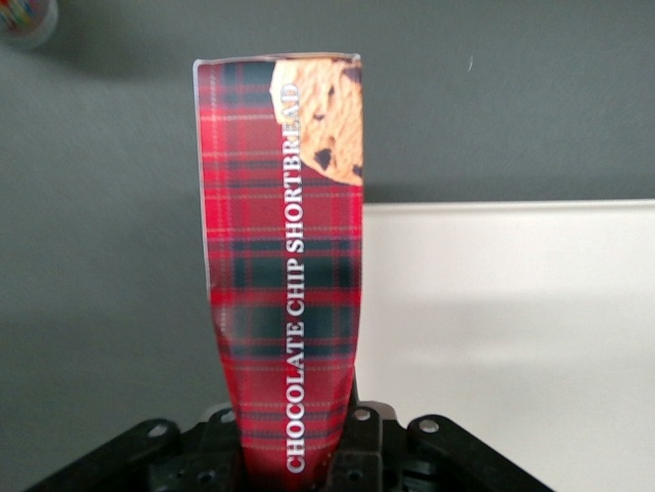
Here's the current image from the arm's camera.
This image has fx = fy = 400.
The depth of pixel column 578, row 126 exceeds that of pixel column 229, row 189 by 188 mm.
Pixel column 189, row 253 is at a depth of 281 mm.
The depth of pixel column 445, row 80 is 280 mm.
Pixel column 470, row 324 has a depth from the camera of 298 mm.
